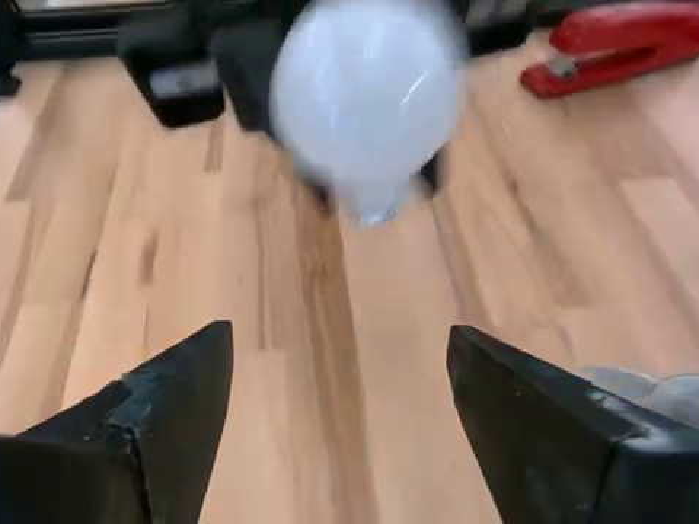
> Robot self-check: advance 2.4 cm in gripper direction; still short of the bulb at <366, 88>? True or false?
true
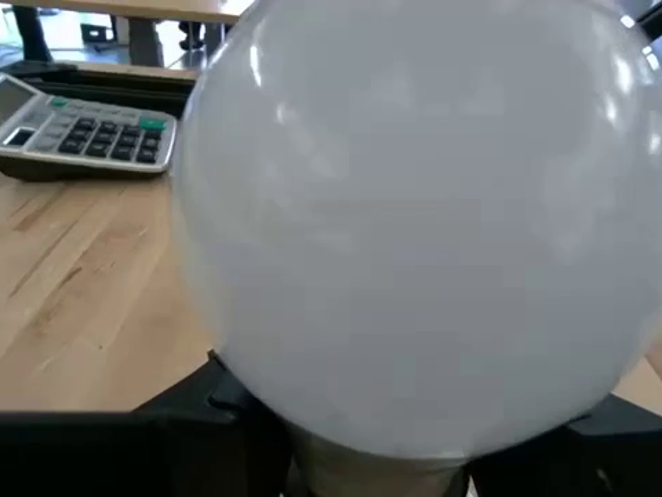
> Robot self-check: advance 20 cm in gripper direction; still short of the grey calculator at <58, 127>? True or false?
false
